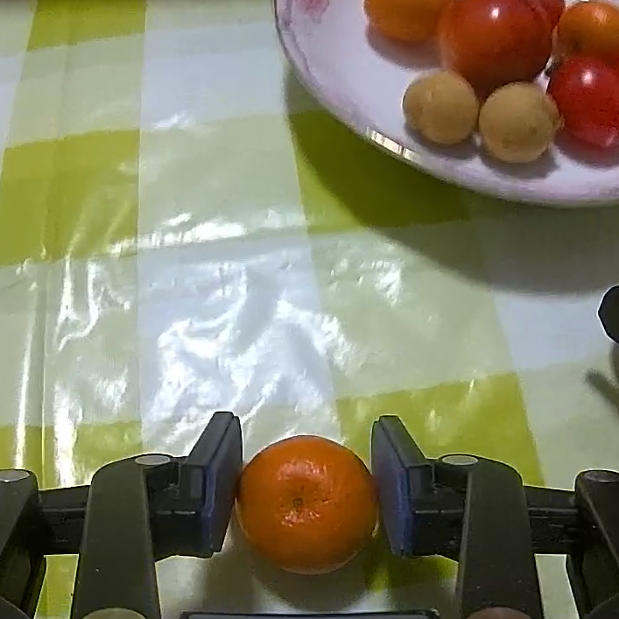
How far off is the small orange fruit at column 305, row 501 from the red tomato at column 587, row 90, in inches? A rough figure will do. 6 in.
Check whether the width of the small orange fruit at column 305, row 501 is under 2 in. Yes.
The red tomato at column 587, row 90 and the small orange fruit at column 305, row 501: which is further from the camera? The red tomato.
